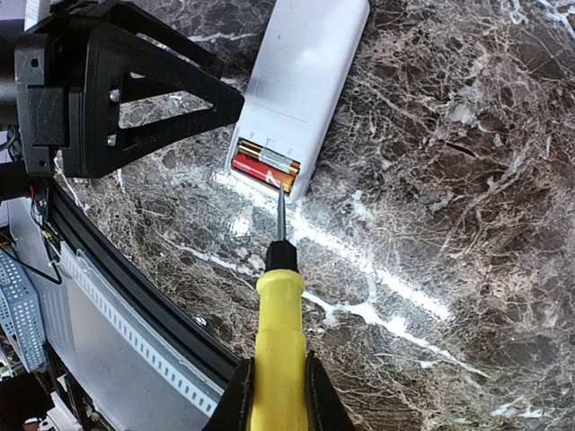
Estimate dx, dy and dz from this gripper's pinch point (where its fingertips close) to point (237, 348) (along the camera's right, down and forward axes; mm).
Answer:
(-36, 63, 156)

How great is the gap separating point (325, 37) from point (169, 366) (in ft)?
1.134

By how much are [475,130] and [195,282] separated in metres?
0.235

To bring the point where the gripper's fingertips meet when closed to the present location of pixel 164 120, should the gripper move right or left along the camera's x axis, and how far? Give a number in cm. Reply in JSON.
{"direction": "left", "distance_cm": 5.4}

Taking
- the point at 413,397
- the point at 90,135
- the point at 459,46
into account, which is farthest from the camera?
the point at 413,397

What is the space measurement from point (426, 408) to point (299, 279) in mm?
168

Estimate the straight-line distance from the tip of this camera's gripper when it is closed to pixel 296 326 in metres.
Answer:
0.017

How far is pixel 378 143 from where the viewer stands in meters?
0.162

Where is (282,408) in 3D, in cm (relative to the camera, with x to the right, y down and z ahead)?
(0.1, 4.8, 6.6)

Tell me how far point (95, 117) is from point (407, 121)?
15.1 centimetres

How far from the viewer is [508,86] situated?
121 millimetres

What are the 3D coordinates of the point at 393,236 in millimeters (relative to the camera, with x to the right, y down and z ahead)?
(66, 12, 170)

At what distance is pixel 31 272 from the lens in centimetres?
51.2

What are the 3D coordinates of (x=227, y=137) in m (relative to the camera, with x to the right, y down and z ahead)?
(-0.036, -0.054, 0.207)

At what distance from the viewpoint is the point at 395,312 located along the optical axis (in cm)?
17.8

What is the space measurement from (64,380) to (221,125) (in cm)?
76.1

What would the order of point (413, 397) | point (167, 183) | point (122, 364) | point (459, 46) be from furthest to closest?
point (122, 364) > point (167, 183) > point (413, 397) > point (459, 46)

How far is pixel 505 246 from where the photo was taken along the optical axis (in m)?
0.139

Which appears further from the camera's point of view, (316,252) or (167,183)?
(167,183)

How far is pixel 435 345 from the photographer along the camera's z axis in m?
0.169

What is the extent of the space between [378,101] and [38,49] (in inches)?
6.38

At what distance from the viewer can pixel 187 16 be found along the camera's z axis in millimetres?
201

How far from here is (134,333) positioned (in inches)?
12.83

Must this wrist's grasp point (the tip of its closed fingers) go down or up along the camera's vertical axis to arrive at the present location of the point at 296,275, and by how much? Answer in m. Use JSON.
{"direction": "up", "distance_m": 0.030}

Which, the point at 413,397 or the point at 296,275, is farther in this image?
the point at 413,397

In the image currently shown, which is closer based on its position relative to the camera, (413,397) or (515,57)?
(515,57)

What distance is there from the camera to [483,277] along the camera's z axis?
0.148 metres
